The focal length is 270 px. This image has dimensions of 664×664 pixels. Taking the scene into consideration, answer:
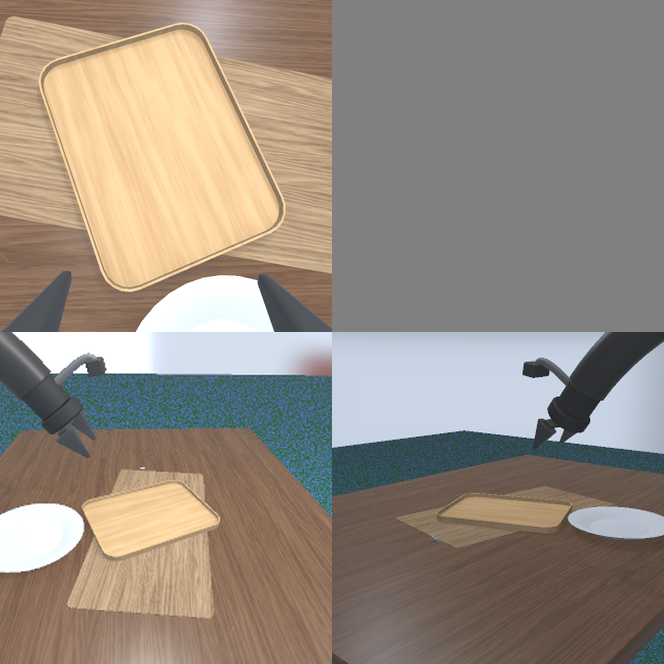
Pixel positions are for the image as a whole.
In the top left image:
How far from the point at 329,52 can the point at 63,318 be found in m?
0.423

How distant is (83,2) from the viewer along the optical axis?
32.2 cm

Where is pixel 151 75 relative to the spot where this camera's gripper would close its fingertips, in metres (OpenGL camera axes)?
(-0.017, 0.152, -0.189)

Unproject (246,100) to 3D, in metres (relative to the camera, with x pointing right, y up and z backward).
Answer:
(0.093, 0.076, -0.317)

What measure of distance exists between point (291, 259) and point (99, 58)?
0.300 metres

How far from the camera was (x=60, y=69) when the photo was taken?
29.6 cm

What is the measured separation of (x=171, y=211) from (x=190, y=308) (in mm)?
90

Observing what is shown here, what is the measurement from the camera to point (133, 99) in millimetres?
298

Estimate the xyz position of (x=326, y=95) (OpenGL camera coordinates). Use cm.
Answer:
(19.1, 8.4, -33.0)

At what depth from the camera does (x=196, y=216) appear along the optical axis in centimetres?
27.9

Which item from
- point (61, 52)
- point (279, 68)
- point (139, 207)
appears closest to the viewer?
point (139, 207)

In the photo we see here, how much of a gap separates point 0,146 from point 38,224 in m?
0.092

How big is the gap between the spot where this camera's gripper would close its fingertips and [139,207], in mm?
159

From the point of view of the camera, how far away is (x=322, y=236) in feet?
0.961

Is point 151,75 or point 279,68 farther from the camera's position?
point 279,68

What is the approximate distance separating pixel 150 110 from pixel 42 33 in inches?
6.15

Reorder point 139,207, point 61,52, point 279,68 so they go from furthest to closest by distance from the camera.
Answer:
point 279,68 > point 61,52 > point 139,207

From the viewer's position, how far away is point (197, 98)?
1.008 feet

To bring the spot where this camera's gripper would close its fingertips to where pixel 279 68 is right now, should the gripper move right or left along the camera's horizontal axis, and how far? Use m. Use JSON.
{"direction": "right", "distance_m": 0.136}

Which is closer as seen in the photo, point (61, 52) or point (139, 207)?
point (139, 207)

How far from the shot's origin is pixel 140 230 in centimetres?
27.0

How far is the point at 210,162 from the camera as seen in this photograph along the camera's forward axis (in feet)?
0.962

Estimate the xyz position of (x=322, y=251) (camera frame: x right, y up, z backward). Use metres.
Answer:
(0.162, -0.089, -0.290)

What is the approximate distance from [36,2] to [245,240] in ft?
1.182

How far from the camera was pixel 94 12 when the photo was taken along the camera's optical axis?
1.051 ft
